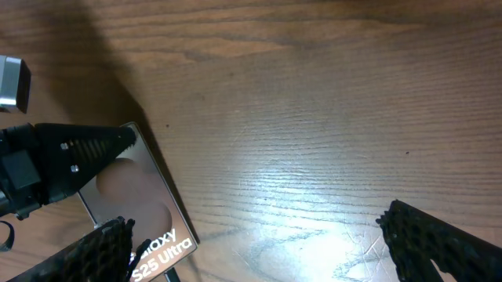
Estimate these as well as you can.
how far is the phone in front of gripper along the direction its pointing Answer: Roughly 15.0 cm
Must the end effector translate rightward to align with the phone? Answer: No
